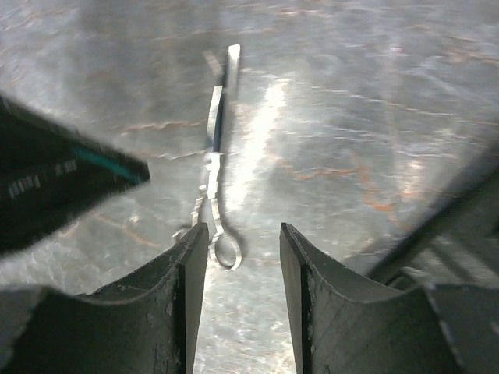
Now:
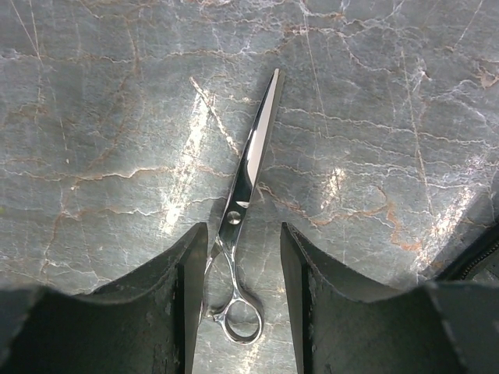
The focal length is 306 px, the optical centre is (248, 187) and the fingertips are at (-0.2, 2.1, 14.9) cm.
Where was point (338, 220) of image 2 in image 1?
[318, 177]
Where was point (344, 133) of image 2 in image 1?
[323, 101]
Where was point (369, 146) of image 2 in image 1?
[345, 114]
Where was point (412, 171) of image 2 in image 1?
[384, 138]
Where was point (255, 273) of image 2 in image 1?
[237, 212]
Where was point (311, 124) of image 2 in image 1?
[295, 92]
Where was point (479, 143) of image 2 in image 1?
[448, 116]
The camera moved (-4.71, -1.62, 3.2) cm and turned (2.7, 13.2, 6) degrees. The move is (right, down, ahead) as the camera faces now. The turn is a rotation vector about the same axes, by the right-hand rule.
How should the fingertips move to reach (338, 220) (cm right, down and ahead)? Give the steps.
Same point in image 1: (318, 177)
Lens distortion: small
With the camera's turn undone = (318, 177) rotated by (-2.7, -13.2, -6) degrees = (246, 188)
Shift in x = 246 - 338 = -92 px
Pixels from centre = 246 - 248 = -2 px
Depth = (focal length * move right - pixels from centre * move ahead) / shift = (306 * (-4.71) - (-2) * 3.2) / (-92) = (-1441.26 - (-6.4)) / (-92) = -1434.86 / (-92) = 15.6 cm
Right of the camera = (x - centre x) * depth / focal length = (338 - 248) * 15.6 / 306 = 4.6 cm
Down from the camera = (y - centre y) * depth / focal length = (220 - 187) * 15.6 / 306 = 1.7 cm
Offset = (right, down, depth) - fingertips = (4.6, 1.7, 15.6) - (-0.2, 2.1, 14.9) = (4.8, -0.4, 0.7) cm
Between the fingers? maybe
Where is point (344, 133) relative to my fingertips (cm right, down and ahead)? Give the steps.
Same point in image 1: (323, 101)
Lens distortion: small
With the camera's turn undone = (323, 101) rotated by (-2.7, -13.2, -6) degrees = (242, 115)
Shift in x = 242 - 344 = -102 px
Pixels from centre = 242 - 248 = -6 px
Depth = (focal length * move right - pixels from centre * move ahead) / shift = (306 * (-4.71) - (-6) * 3.2) / (-102) = (-1441.26 - (-19.2)) / (-102) = -1422.06 / (-102) = 13.9 cm
Right of the camera = (x - centre x) * depth / focal length = (344 - 248) * 13.9 / 306 = 4.4 cm
Down from the camera = (y - centre y) * depth / focal length = (133 - 187) * 13.9 / 306 = -2.5 cm
Offset = (right, down, depth) - fingertips = (4.4, -2.5, 13.9) - (-0.2, 2.1, 14.9) = (4.6, -4.6, -1.0) cm
Between the fingers? no
